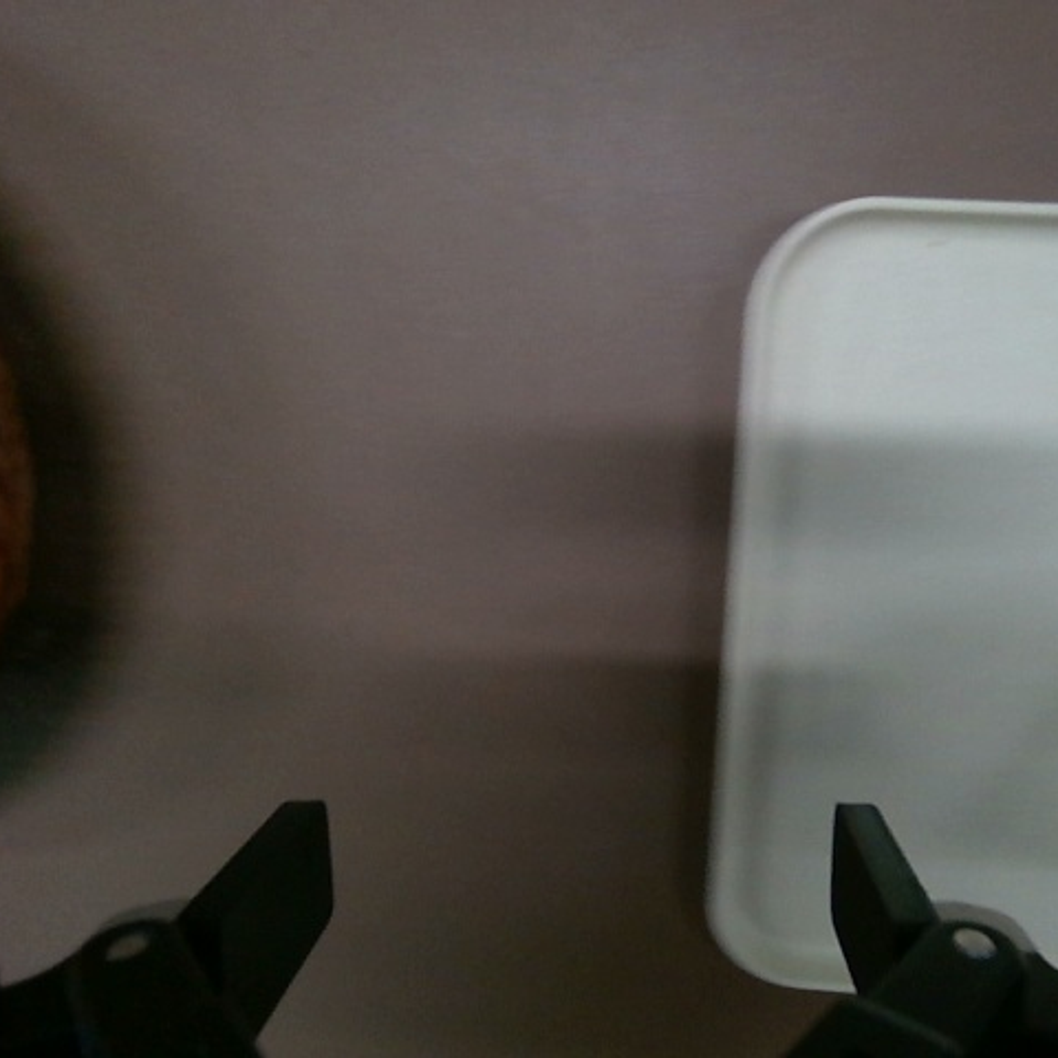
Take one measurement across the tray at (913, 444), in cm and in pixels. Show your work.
Physical span: about 24.3 cm
Edges: (1030, 931), (1055, 208)
Apparent span = sqrt((1055 - 1030)^2 + (931 - 208)^2) = 723 px
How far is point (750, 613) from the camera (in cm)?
28.0
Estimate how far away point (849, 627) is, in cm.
28.0
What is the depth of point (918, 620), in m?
0.278
